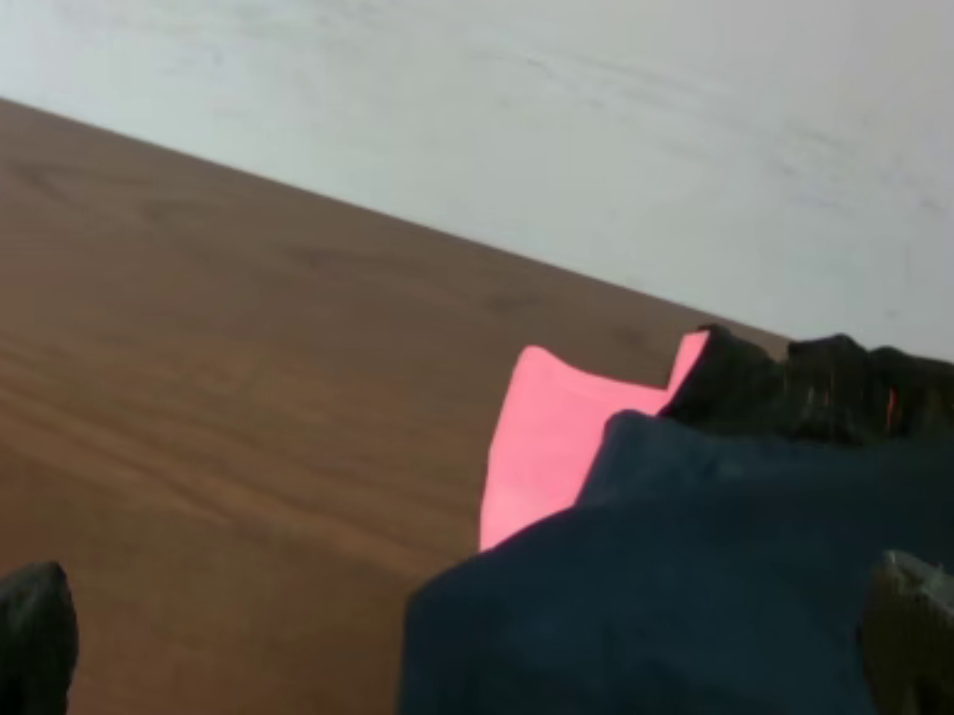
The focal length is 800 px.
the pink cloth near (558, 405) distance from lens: 0.442m
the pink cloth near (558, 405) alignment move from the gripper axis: Right: 0.051m, then down: 0.149m
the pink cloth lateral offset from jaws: Right: 0.051m
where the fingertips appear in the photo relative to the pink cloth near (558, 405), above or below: Below
